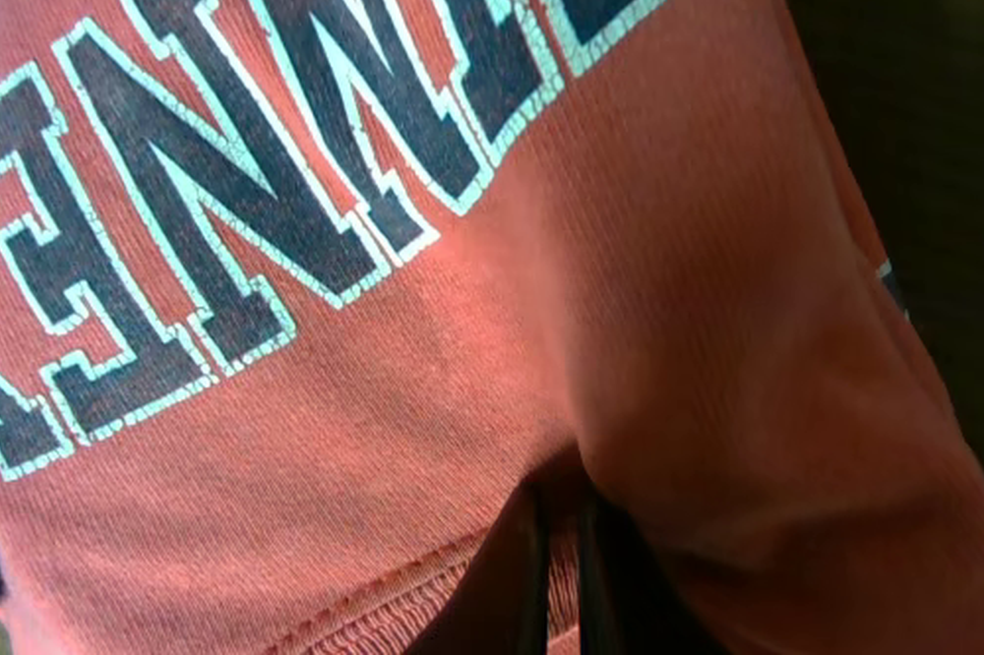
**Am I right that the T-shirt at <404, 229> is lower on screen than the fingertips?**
no

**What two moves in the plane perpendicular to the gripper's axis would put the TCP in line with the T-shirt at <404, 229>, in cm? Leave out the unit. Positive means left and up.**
[2.0, 4.5]

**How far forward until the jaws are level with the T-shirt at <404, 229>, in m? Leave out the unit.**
0.007

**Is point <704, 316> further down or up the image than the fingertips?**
up

